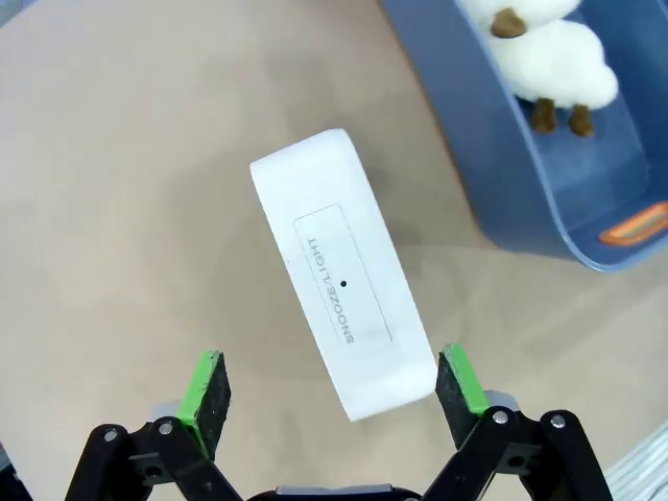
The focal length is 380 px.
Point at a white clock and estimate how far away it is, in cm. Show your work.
Pixel: (339, 303)
Endpoints: (296, 144), (397, 406)
Apparent size = sqrt((397 - 296)^2 + (406 - 144)^2) = 281 px
Physical size ≈ 12.9 cm
Depth = focal length * physical size / apparent size = 380 * 12.9 / 281 = 17.4 cm
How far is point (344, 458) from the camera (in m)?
0.232
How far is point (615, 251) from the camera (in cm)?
16.1
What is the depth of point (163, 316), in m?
0.224
